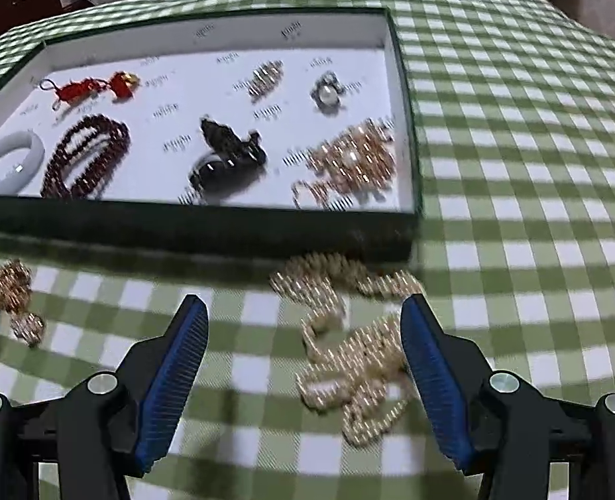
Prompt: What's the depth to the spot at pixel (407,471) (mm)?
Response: about 123 millimeters

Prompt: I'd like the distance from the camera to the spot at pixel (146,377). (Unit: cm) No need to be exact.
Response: about 8 centimeters

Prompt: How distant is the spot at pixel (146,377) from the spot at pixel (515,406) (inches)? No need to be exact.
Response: about 3 inches

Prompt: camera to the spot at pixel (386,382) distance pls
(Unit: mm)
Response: about 142 millimeters

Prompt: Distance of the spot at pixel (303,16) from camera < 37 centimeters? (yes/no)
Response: yes

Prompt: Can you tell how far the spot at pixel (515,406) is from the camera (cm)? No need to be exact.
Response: about 7 centimeters

